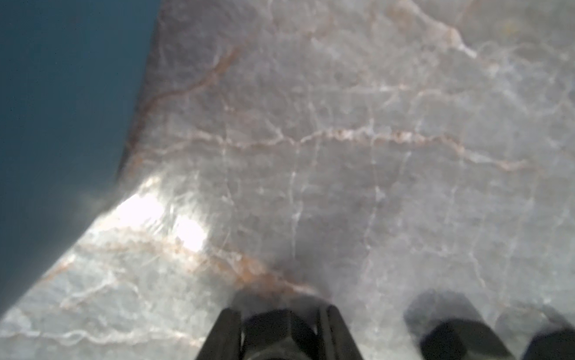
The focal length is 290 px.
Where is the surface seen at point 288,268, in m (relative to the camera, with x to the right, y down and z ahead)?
(0.000, 0.025, 0.093)

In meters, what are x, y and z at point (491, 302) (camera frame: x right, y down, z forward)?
(0.064, 0.036, 0.099)

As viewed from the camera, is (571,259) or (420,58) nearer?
(420,58)

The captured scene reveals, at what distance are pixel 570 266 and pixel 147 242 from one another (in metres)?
0.129

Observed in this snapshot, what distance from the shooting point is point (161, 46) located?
0.071m

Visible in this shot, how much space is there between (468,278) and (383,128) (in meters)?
0.054

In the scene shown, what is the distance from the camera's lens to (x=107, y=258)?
0.294 feet

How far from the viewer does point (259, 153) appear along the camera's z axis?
0.265ft

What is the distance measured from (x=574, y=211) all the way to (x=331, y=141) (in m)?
0.074

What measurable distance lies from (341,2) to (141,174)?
6.8 cm

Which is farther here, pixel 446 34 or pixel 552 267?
pixel 552 267

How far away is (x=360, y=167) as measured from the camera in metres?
0.083

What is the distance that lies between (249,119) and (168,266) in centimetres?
5.0

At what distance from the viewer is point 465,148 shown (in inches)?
3.26

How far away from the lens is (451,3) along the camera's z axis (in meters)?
0.071

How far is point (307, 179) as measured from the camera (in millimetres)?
84

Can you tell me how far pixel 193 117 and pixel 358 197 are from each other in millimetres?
51

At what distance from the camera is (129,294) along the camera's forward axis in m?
0.094

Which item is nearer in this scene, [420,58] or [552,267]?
[420,58]

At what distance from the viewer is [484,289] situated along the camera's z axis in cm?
9.8

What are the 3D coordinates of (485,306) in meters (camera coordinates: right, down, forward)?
(0.063, 0.037, 0.100)
